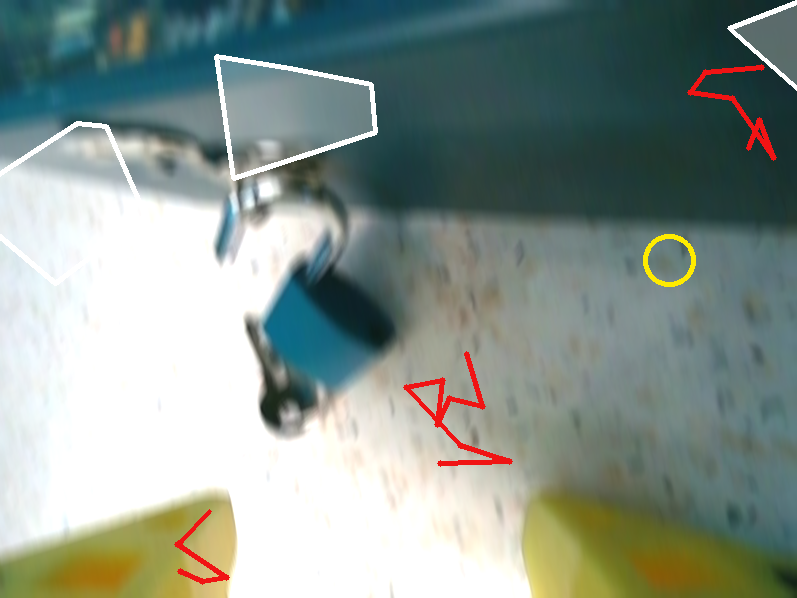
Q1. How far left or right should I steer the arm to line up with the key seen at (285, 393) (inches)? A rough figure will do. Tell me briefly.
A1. Looks like 1 in left.

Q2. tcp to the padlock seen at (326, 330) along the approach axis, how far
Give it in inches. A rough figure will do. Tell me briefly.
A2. 1 in more.

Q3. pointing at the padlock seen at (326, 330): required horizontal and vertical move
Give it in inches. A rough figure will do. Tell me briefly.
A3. I'd say 0 in left and 1 in up.

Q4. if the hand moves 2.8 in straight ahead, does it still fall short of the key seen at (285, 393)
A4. no

